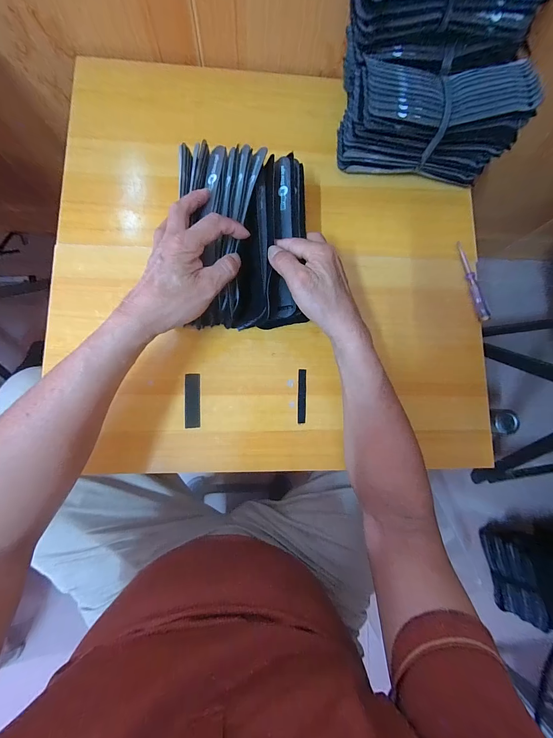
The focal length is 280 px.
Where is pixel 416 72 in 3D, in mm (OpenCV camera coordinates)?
(163, -344, 329)

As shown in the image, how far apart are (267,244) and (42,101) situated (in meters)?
0.530

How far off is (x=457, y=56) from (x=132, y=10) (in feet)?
1.400

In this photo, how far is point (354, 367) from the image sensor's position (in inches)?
11.98

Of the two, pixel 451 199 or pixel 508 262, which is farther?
pixel 508 262

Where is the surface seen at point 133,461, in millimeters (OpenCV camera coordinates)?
(-179, 116, 354)

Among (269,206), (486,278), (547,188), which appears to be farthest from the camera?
(486,278)

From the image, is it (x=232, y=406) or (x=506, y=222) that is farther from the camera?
(x=506, y=222)

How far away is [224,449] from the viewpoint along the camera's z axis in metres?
0.363

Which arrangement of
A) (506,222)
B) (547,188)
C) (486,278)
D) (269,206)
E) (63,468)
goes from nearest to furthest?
1. (63,468)
2. (269,206)
3. (547,188)
4. (506,222)
5. (486,278)

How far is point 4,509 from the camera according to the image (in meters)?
0.218

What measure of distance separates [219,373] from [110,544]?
271 millimetres

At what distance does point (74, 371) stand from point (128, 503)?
271mm

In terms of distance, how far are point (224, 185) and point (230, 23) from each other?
269 mm

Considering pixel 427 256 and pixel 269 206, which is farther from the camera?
pixel 427 256

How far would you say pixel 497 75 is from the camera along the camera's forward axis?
1.088 feet

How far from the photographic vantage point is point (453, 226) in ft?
1.384

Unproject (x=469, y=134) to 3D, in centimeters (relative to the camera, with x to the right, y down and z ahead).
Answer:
(24.3, -29.4, 35.6)

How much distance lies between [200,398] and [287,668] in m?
0.270

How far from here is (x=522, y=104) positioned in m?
0.321

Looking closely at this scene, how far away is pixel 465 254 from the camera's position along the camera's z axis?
41.7 centimetres

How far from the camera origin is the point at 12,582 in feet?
0.732

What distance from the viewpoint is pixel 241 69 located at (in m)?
0.434
